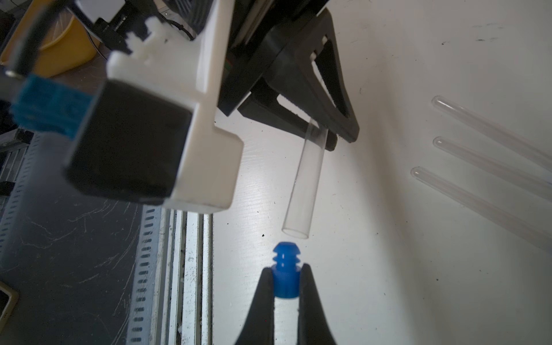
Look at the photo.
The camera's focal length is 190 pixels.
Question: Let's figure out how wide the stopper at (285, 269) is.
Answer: around 0.5 inches

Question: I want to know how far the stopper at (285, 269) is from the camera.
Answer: around 3.5 inches

